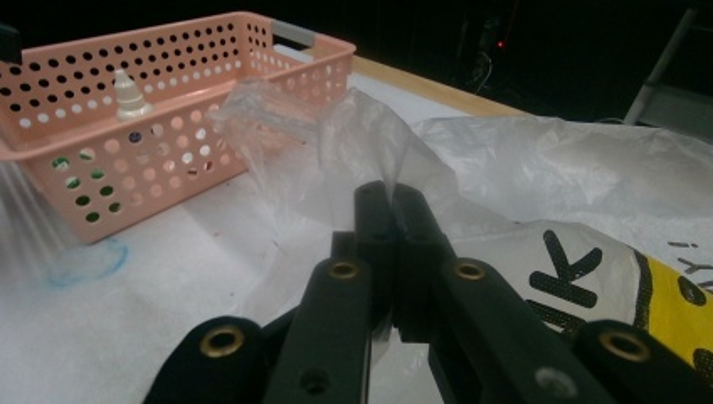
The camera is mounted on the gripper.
Hey, which is nearer the camera, the point at 81,310 or the point at 617,36? Answer in a sentence.
Answer: I'd say the point at 81,310.
Check if the point at 512,39 is closer to camera than the point at 417,339.
Answer: nope
How far is the point at 634,120 from where the picture was taken (m)? Answer in a sentence.
Answer: It's 1.35 m away.
What's the distance to the point at 411,297 from the camera position (m)? Tell me briefly.
Answer: 0.08 m from the camera.
